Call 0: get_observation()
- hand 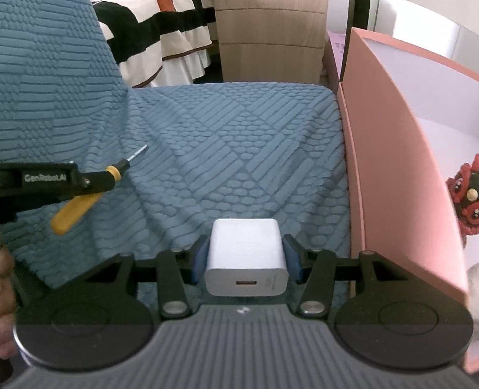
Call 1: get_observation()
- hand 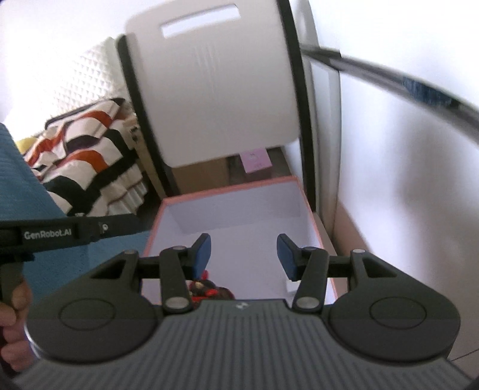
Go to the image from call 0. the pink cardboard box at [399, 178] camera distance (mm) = 115
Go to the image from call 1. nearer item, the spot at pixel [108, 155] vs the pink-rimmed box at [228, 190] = pink-rimmed box at [228, 190]
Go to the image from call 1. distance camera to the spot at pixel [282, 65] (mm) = 377
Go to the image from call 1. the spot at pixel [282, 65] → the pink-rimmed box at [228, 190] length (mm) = 288
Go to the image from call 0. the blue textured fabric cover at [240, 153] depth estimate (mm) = 262
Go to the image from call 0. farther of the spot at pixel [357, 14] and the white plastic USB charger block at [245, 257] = spot at pixel [357, 14]
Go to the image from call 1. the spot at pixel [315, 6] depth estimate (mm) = 285
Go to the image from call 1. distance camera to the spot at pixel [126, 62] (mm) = 348
